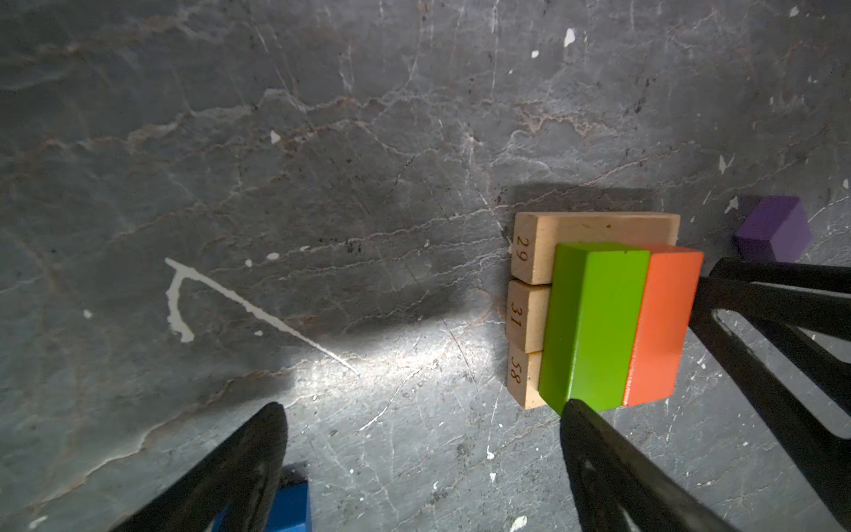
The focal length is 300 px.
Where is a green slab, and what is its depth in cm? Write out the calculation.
Pixel: (598, 270)
Endpoints: (546, 322), (634, 335)
Apparent span = sqrt((634 - 546)^2 + (335 - 322)^2) = 89 px
Real span: about 3.3 cm
Depth = focal length * real span / apparent span = 300 * 3.3 / 89 = 11.1 cm
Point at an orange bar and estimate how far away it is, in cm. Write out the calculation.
Pixel: (675, 263)
Endpoints: (655, 400), (672, 246)
Apparent span = sqrt((672 - 655)^2 + (400 - 246)^2) = 155 px
Real span: about 6.1 cm
Depth = focal length * real span / apparent span = 300 * 6.1 / 155 = 11.8 cm
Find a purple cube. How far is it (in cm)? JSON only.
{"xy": [772, 237], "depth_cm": 15.3}
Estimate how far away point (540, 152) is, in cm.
11.9
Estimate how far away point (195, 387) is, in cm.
9.7
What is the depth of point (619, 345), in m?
0.112
